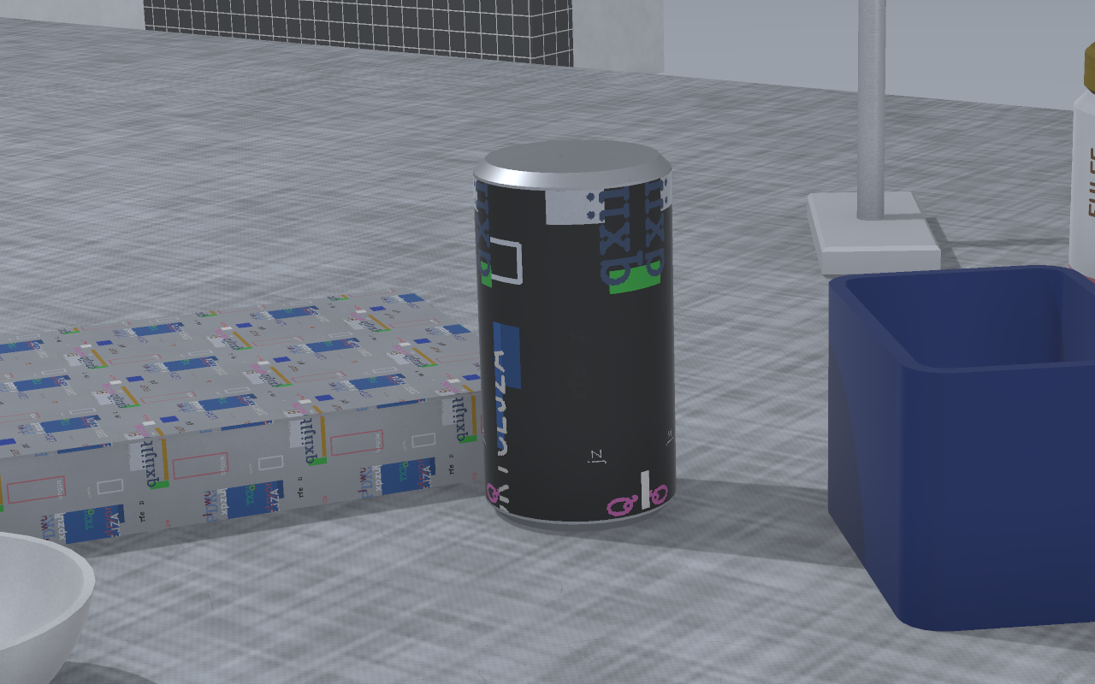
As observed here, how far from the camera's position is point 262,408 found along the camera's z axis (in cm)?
80.7

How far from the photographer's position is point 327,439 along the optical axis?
0.802 metres

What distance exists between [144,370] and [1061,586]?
1.162ft

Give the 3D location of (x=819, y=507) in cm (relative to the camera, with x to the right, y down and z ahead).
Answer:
(9.3, 5.6, 78.9)

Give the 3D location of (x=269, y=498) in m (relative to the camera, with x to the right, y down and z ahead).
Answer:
(-0.096, 0.054, 0.799)

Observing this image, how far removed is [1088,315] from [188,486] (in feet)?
1.001

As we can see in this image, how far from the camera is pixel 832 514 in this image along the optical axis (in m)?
0.777

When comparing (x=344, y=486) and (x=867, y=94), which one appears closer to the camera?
(x=344, y=486)

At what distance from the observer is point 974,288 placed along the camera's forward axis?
777 mm

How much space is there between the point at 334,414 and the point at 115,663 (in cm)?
15.2

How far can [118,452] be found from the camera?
30.50 inches

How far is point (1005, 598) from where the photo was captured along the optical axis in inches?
26.80

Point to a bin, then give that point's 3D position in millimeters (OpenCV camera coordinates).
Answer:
(967, 445), at (121, 30, 667)

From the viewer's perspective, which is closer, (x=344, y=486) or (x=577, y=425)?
(x=577, y=425)

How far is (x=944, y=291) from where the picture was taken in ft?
2.546

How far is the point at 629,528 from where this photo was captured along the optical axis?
2.541 feet

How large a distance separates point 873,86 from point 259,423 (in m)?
0.452

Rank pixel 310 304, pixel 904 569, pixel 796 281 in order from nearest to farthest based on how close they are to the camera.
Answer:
1. pixel 904 569
2. pixel 310 304
3. pixel 796 281
